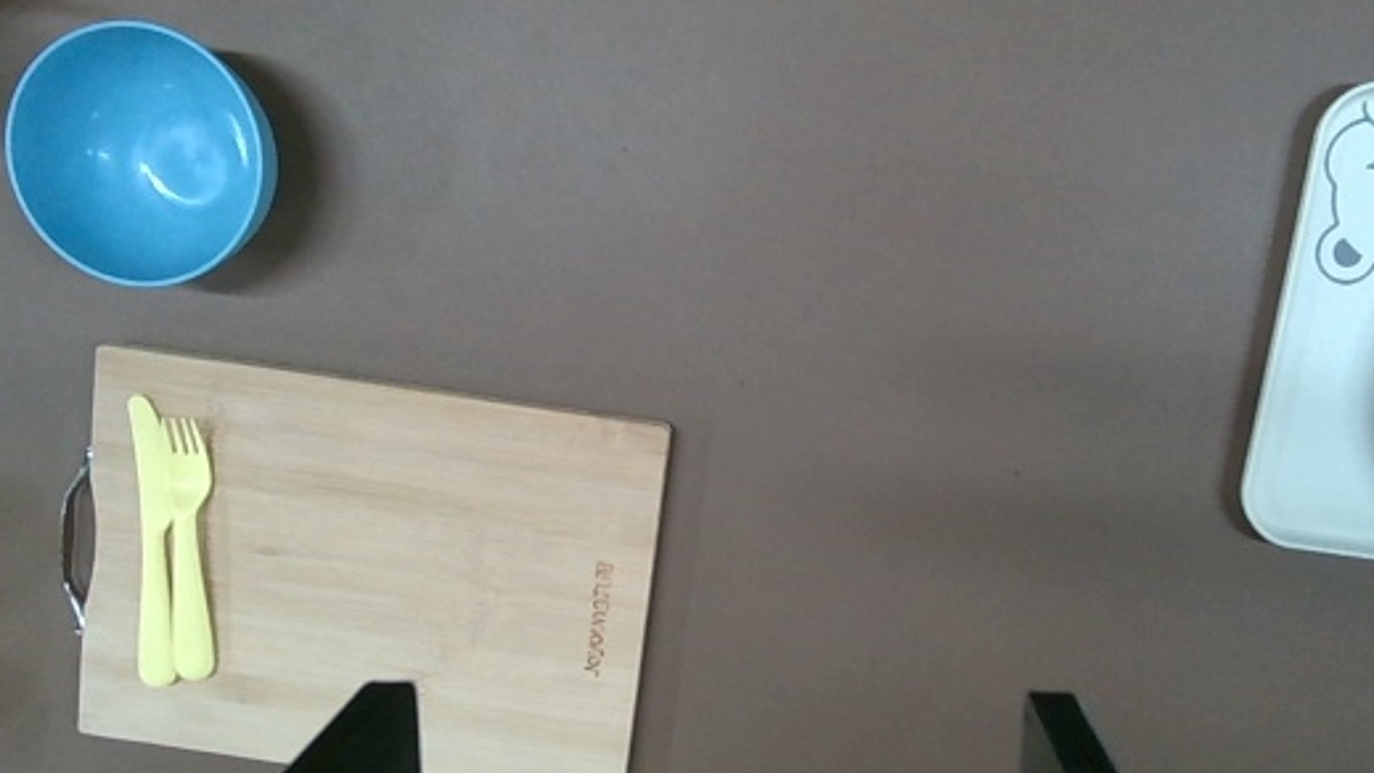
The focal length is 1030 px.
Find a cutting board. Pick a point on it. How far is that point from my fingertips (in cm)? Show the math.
Where the fingertips would meet: at (722, 748), depth ≈ 16.4 cm
Cutting board: at (451, 546), depth ≈ 59.2 cm
Forward = object depth - fingertip depth = 59.2 - 16.4 = 42.8 cm
Right of the fingertips ≈ -18.3 cm
Down from the fingertips ≈ 4.5 cm
Straight-line distance = √(forward² + right² + down²) = √(42.8² + (-18.3)² + 4.5²) = 46.8 cm
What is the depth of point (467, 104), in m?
0.57
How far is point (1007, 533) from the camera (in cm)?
60.1
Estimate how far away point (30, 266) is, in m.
0.59
